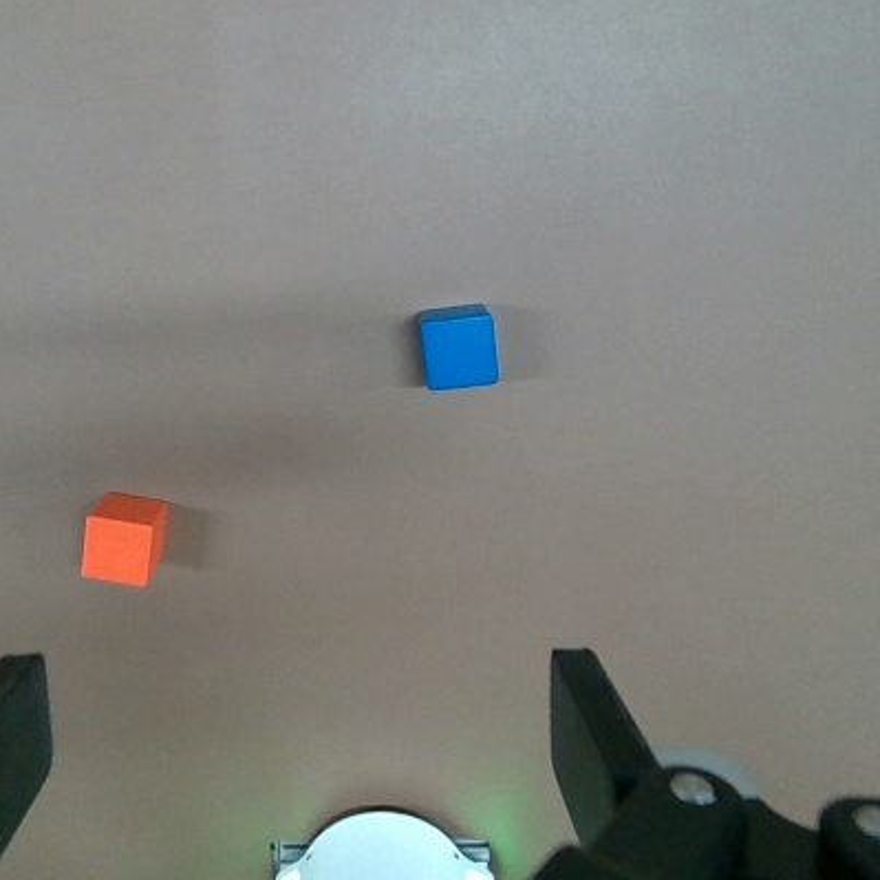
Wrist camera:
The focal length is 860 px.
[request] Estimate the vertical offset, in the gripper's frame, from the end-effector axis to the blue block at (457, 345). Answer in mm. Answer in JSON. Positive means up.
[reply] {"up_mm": 17}
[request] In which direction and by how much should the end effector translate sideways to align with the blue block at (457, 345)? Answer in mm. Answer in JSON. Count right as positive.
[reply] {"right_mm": 84}
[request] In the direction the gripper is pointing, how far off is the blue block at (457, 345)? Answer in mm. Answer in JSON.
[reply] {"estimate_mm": 425}
